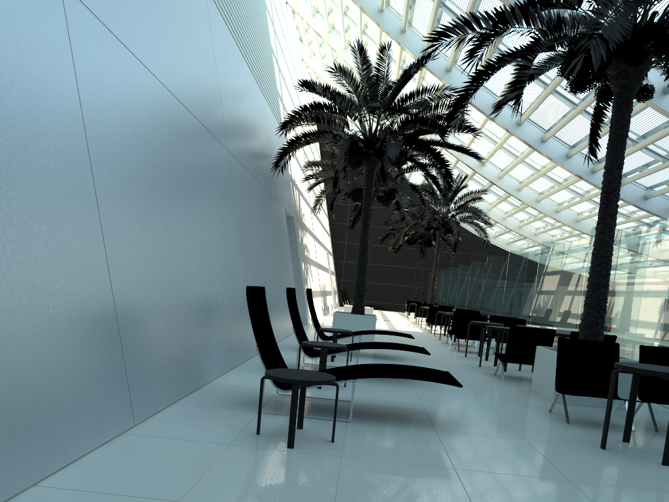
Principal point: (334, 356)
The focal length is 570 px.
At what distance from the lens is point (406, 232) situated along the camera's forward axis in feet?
88.6

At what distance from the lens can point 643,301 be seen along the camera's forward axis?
8766 millimetres

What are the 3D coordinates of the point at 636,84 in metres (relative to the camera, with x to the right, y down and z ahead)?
(3.87, -3.49, 7.29)

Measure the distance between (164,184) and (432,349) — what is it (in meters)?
8.63

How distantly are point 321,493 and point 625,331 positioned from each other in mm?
7698

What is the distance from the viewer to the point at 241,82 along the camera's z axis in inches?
432

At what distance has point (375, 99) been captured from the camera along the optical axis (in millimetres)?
12591

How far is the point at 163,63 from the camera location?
20.5ft

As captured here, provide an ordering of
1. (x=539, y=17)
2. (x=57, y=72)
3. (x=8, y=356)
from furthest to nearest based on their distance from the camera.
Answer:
(x=539, y=17) → (x=57, y=72) → (x=8, y=356)

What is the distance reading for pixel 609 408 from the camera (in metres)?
5.04

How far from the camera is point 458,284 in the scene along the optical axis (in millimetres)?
23950

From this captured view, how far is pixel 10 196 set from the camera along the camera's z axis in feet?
10.5

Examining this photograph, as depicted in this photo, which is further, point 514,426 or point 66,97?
point 514,426

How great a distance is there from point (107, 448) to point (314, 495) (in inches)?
59.4

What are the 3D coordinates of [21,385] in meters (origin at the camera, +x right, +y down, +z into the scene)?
(-1.69, 0.16, 3.08)

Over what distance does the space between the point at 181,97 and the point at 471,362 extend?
709cm

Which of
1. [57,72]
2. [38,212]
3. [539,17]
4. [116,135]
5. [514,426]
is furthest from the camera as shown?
[539,17]

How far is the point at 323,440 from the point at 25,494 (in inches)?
86.1

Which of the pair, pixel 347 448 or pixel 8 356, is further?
pixel 347 448

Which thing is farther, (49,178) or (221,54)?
(221,54)

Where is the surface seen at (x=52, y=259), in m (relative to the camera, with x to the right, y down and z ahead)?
(-1.75, -0.61, 3.54)

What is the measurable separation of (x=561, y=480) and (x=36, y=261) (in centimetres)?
373

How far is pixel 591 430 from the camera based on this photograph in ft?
19.2
